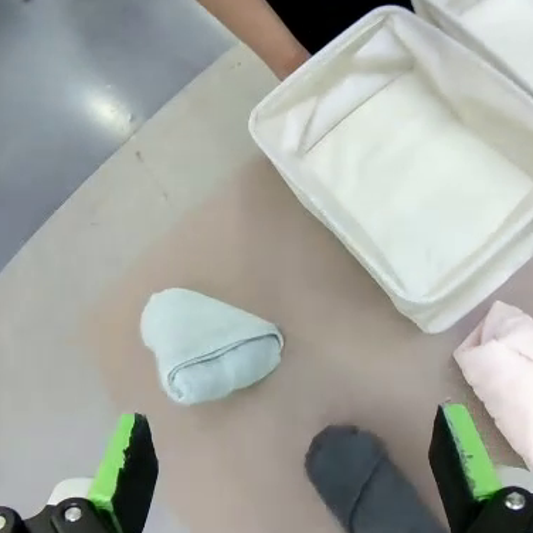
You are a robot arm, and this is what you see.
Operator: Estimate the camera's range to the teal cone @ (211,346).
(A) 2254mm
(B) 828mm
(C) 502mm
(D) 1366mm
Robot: C
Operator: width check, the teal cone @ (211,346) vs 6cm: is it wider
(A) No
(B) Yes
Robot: B
